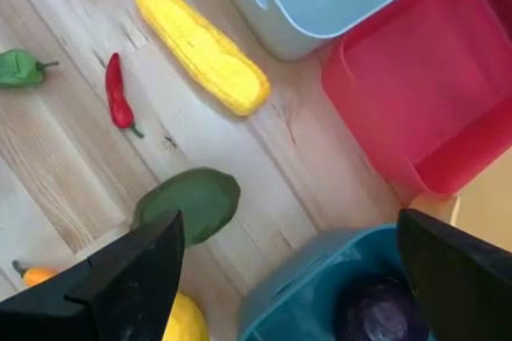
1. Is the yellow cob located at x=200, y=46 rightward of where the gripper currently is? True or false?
false
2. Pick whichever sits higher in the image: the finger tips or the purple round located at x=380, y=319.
the finger tips
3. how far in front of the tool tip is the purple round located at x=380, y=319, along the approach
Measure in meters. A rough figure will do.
0.11 m
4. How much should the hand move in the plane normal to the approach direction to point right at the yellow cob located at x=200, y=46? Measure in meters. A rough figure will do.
0.05 m to the left and 0.04 m up
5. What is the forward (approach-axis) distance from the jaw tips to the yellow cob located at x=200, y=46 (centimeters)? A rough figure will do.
17 cm
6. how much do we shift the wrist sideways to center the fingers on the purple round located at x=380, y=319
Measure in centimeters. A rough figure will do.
7 cm to the right
